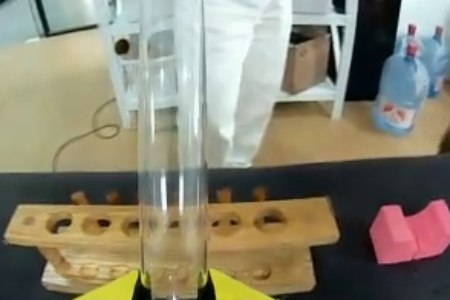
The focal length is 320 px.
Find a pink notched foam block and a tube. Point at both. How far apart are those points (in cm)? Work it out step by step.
Pink notched foam block: at (403, 239), depth ≈ 22.8 cm
Tube: at (175, 227), depth ≈ 9.3 cm
Offset across the image ≈ 20.0 cm
Depth offset = 22.8 − 9.3 = 13.5 cm
Distance = √(offset across the image² + depth offset²) = √(20.0² + 13.5²) = 24.1 cm
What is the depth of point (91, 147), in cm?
167.3
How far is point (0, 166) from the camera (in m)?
1.64
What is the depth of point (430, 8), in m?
1.49
